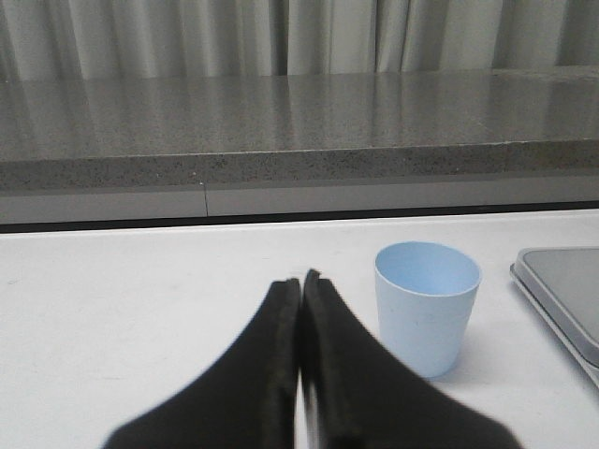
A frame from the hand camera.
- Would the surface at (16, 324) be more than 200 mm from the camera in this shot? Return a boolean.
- True
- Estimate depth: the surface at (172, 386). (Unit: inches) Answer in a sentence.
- The z-distance from the camera to the surface at (172, 386) is 13.5 in.
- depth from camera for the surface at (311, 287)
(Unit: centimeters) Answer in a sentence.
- The z-distance from the camera to the surface at (311, 287) is 11.3 cm.
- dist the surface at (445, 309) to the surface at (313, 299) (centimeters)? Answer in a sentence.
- Measured in 3D, the distance from the surface at (445, 309) to the surface at (313, 299) is 22.8 cm.
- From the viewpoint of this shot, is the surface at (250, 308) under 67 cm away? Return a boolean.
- True
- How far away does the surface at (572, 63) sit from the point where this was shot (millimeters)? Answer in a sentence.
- Looking through the camera, the surface at (572, 63) is about 1174 mm away.
